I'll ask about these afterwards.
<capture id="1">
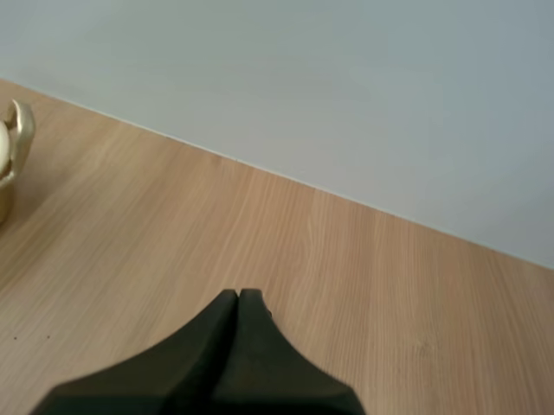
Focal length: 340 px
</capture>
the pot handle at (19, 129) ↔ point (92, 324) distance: 0.167 m
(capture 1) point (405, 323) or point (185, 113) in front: Point (405, 323)
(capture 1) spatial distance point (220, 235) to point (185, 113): 0.156 m
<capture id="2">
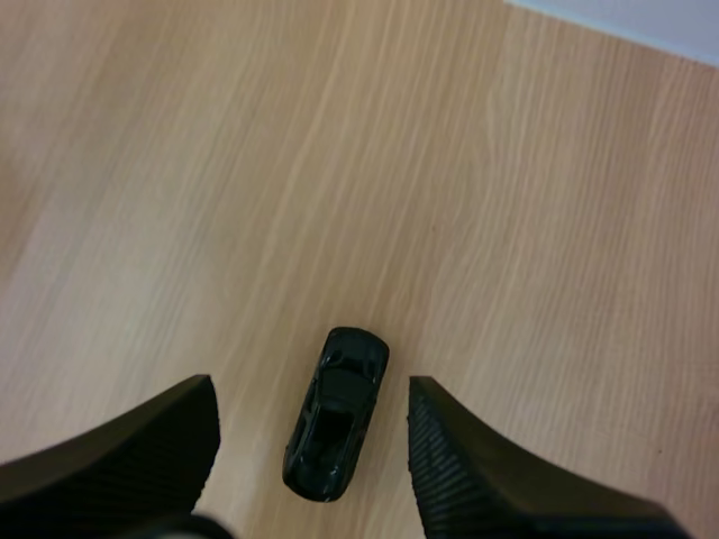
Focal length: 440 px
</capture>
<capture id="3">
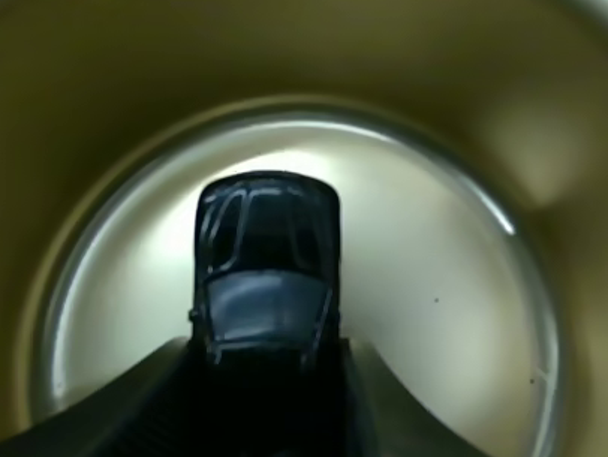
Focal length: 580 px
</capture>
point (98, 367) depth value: 0.145 m
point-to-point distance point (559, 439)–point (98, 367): 0.112 m
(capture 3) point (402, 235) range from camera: 0.145 m
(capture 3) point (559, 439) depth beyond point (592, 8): 0.052 m
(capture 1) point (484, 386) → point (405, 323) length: 0.089 m
